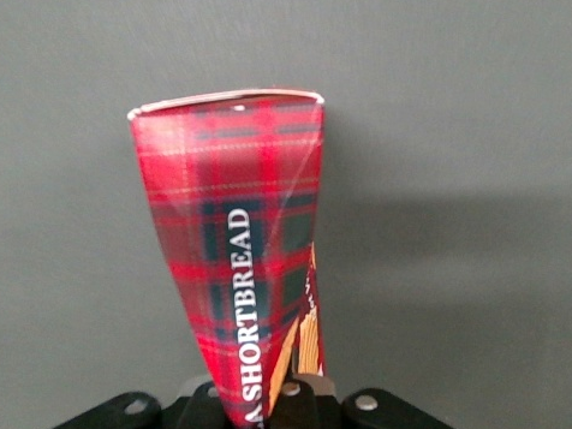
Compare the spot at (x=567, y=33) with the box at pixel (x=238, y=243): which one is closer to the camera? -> The box at pixel (x=238, y=243).
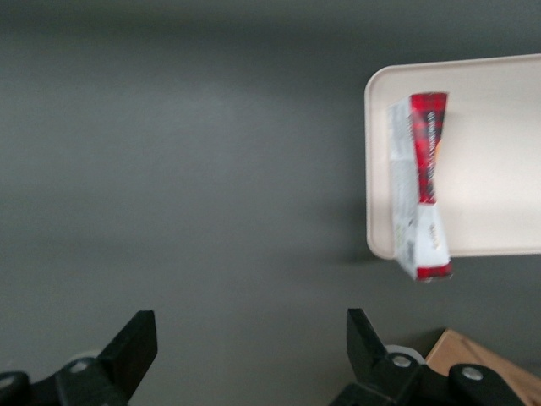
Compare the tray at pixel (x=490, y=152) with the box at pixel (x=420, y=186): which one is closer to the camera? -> The box.
